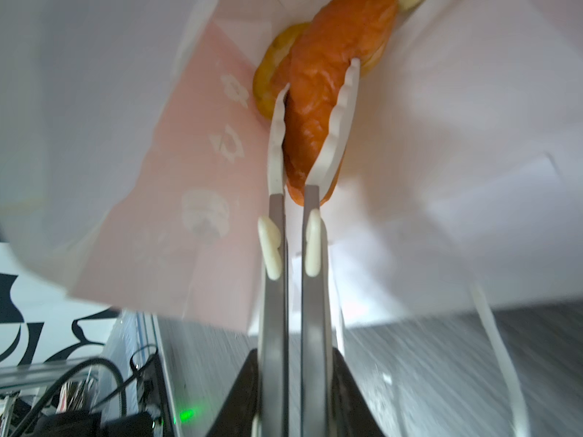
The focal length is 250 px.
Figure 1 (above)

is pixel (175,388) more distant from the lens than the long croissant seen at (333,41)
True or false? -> true
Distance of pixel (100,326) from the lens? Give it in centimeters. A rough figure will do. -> 57 centimeters
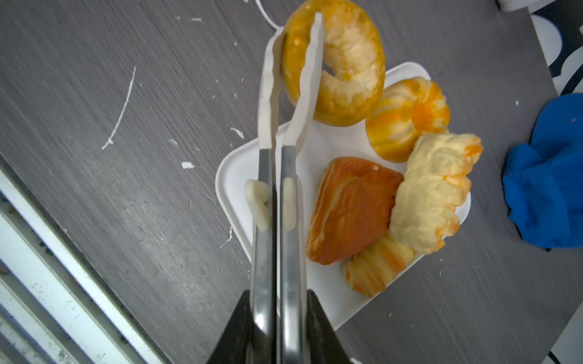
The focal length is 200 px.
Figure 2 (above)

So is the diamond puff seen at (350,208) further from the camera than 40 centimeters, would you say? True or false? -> false
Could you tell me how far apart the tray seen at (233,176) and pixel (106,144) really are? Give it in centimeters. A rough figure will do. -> 12 centimeters
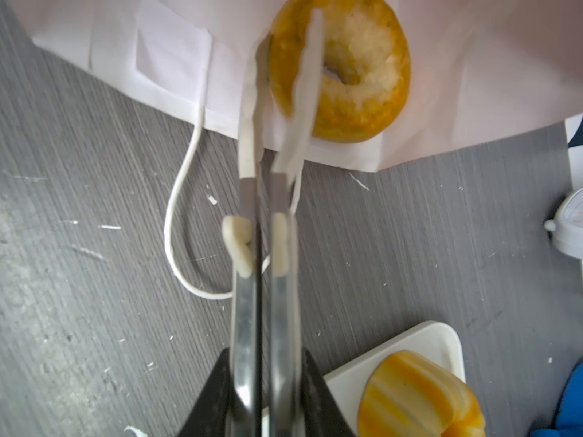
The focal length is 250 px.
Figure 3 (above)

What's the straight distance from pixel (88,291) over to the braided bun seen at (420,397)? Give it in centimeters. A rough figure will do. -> 22 centimeters
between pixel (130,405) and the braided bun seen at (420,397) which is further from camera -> the braided bun seen at (420,397)
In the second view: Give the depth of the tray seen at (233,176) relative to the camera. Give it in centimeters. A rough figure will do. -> 21 centimeters
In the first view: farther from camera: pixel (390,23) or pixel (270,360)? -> pixel (390,23)
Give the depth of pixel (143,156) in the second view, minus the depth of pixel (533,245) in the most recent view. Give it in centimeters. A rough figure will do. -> -12 centimeters
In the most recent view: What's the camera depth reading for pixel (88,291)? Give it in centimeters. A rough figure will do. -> 12 centimeters
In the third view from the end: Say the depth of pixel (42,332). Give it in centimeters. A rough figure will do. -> 50 centimeters
